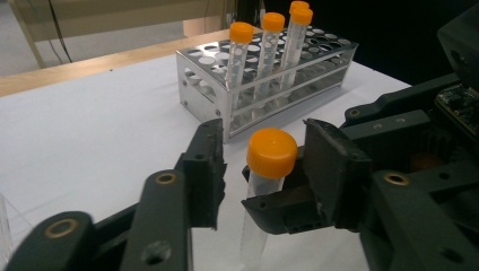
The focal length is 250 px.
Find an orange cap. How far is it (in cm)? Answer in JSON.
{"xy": [273, 147], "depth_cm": 10.2}
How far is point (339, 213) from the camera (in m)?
0.08
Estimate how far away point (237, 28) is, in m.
0.21
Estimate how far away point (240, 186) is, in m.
0.24
